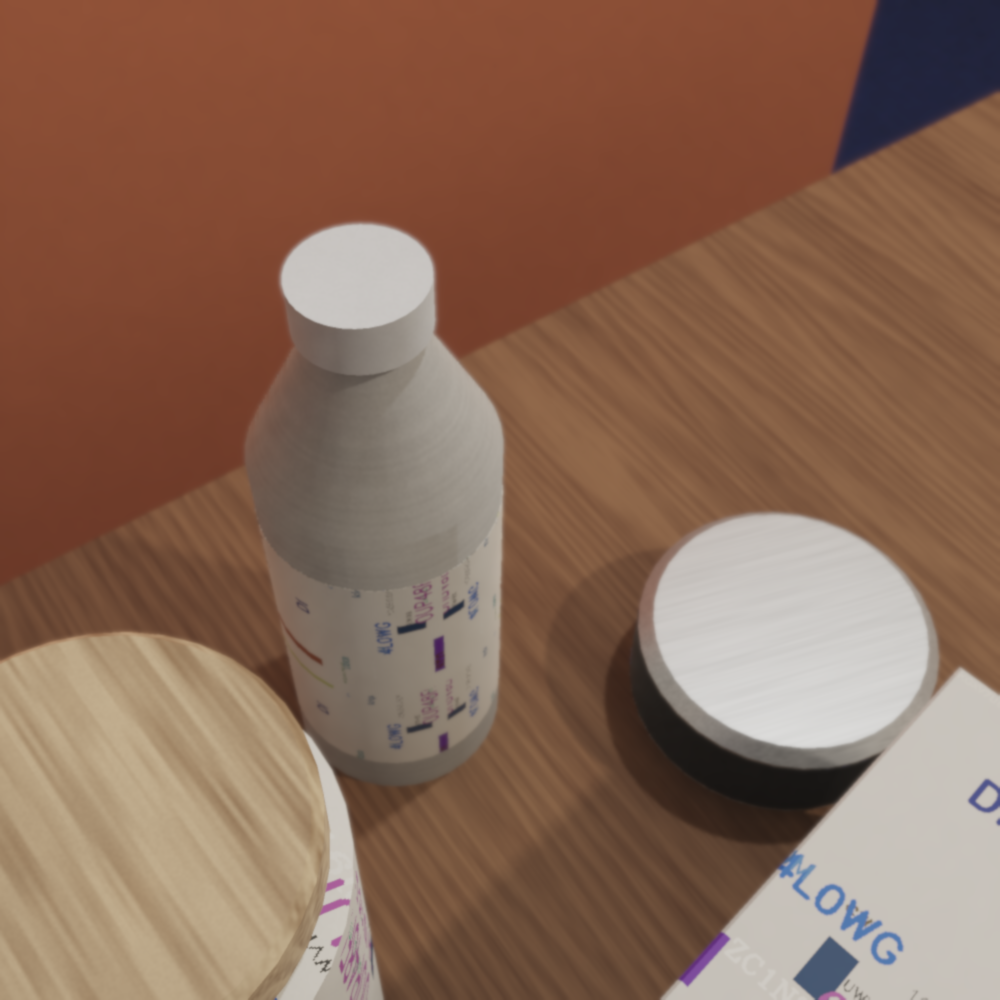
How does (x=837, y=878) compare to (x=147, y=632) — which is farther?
(x=147, y=632)

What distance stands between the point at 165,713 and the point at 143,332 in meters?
0.41

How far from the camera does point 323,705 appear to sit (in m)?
0.35

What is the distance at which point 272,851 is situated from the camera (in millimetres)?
213

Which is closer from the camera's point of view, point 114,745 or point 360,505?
point 114,745

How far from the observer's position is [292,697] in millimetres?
392

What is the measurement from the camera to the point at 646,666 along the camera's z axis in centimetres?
36.6

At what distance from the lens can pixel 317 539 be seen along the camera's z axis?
28.2cm

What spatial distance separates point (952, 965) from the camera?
0.842 ft

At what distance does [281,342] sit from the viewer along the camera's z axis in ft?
2.18

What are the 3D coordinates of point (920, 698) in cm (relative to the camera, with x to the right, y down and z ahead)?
(11.5, 5.4, 35.7)

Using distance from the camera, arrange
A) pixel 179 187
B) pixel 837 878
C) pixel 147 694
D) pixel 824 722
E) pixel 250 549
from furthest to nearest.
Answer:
pixel 179 187, pixel 250 549, pixel 824 722, pixel 837 878, pixel 147 694

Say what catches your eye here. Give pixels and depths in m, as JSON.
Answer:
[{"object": "bottle", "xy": [380, 513], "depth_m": 0.278}]

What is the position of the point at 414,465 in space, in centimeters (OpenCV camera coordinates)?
(-1.8, -0.7, 27.5)

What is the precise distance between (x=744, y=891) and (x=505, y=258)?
0.44 metres

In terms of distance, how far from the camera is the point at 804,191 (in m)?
0.54

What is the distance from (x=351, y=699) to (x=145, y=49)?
30.0 centimetres

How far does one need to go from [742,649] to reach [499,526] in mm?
91
